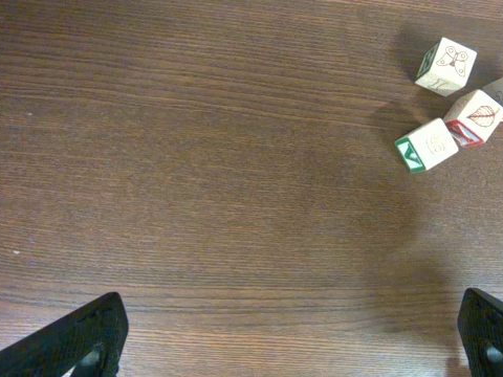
Pushing it away from the image centre, which direction does the green-faced cube located at x=428, y=146 go: right or left?
right

When the green-faced cube located at x=428, y=146 is dragged toward the photo's centre, which side of it trails, right or left?
right

